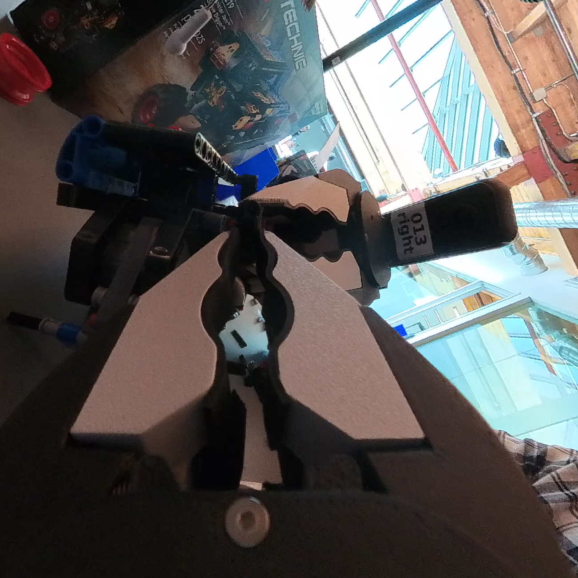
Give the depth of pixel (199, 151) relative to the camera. Maybe 13 cm.
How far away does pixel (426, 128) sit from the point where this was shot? About 510 cm from the camera.
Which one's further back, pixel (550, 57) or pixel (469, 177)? I'd go with pixel (469, 177).
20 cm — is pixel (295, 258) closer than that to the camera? yes
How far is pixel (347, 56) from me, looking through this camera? Around 139 cm.
